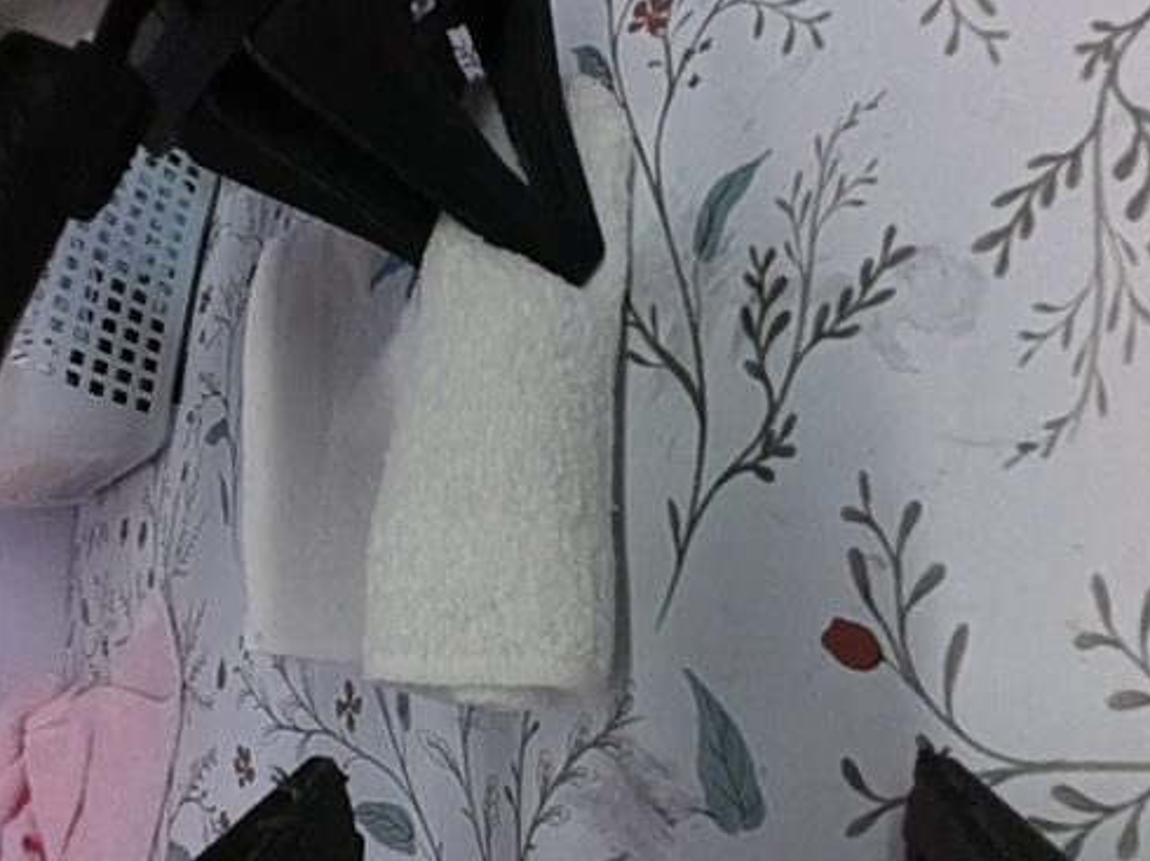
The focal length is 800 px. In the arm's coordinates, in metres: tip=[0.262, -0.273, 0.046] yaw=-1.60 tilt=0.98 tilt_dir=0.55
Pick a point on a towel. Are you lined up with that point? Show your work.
Towel: pixel (62, 784)
Spot straight below the gripper: (789, 765)
Error right in the picture ≈ -0.373 m
Error up in the picture ≈ -0.068 m
Picture right, in the arm's axes = (cos(yaw), sin(yaw)) = (cos(-1.60), sin(-1.60)) = (-0.029, -1.000)
Picture up, in the arm's axes = (-sin(yaw), cos(yaw)) = (1.000, -0.029)
Move = error right × picture right + error up × picture up = -0.373 × (-0.029, -1.000) + (-0.068) × (1.000, -0.029) = (-0.057, 0.375) m
Goal = tip + move = (0.262, -0.273) + (-0.057, 0.375) = (0.205, 0.102) m
Length of the move = √((-0.057)² + 0.375²) = 0.379 m
Lined up (within 0.02 m)? 0.379 ≥ 0.02, so no
